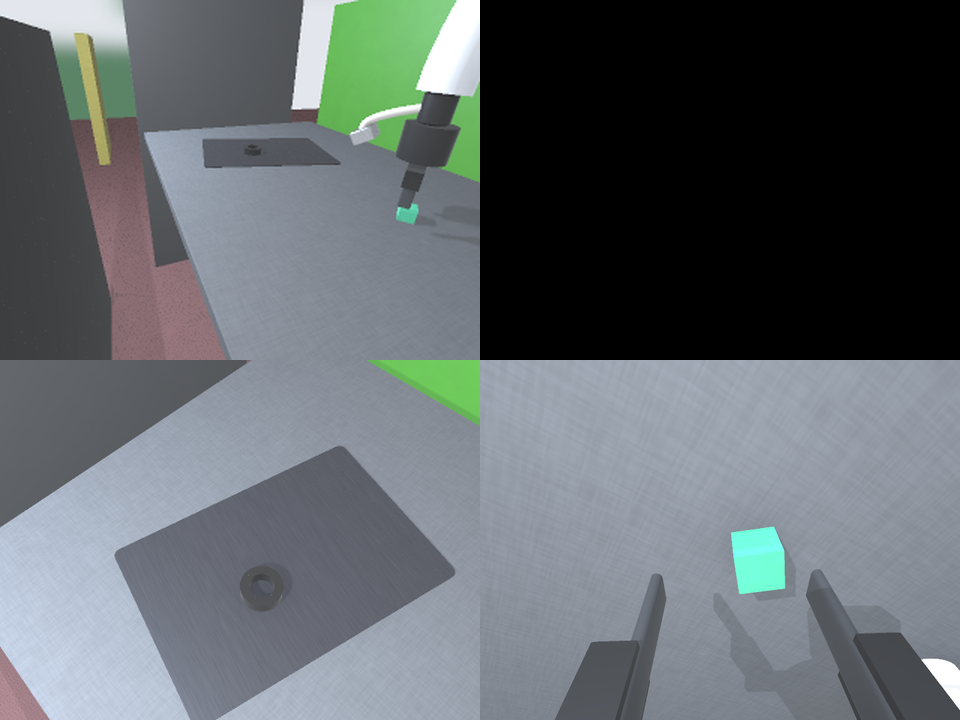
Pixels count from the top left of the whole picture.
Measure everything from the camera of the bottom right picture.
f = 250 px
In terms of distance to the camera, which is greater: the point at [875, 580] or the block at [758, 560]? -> The point at [875, 580].
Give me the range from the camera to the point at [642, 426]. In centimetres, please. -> Maybe 12.6 centimetres.
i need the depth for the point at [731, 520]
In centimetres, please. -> The depth is 15.5 centimetres.
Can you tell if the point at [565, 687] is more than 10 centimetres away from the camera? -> Yep
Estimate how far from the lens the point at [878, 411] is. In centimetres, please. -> Looks like 12.4 centimetres.
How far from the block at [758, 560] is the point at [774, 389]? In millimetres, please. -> Somewhere around 86 millimetres.
